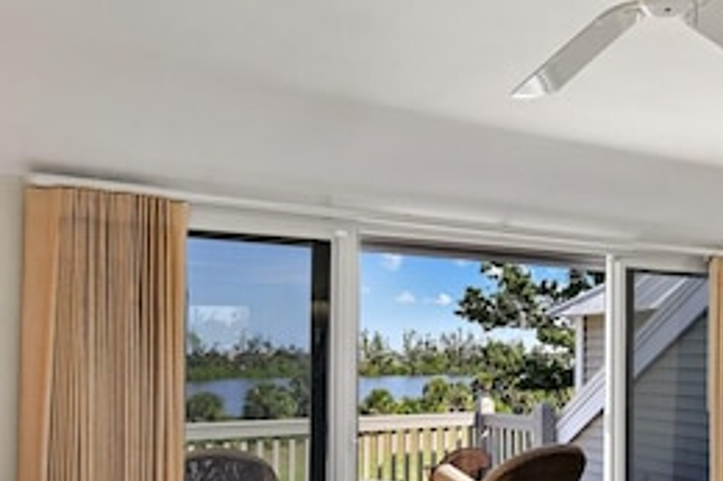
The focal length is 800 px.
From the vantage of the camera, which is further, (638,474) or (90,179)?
(638,474)

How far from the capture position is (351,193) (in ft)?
12.5

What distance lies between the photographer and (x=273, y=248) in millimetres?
3848

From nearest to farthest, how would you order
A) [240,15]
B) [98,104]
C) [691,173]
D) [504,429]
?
[240,15] < [98,104] < [691,173] < [504,429]

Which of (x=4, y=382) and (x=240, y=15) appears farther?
(x=4, y=382)

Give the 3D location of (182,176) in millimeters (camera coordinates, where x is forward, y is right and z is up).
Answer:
(3592, -698, 242)

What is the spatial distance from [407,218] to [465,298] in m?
3.74

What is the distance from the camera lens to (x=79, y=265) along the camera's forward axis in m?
3.37

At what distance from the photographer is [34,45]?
290 cm

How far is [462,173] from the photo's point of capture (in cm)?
380

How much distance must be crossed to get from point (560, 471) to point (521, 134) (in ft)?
7.53

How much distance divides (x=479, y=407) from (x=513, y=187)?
11.8ft

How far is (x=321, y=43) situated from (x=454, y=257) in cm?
190

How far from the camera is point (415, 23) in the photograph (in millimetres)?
2522

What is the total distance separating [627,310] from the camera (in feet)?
14.9

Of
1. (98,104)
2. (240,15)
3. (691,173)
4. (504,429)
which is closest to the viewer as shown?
(240,15)

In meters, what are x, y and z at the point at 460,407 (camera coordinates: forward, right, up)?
(7.13, 0.92, -1.52)

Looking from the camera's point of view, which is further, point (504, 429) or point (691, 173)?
point (504, 429)

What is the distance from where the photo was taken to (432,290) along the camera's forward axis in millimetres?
7265

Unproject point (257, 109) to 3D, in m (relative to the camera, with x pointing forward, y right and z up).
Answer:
(3.27, -0.36, 0.48)

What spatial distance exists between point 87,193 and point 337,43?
4.22ft

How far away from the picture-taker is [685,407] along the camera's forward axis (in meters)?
4.67

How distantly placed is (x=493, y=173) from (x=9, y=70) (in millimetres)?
1949
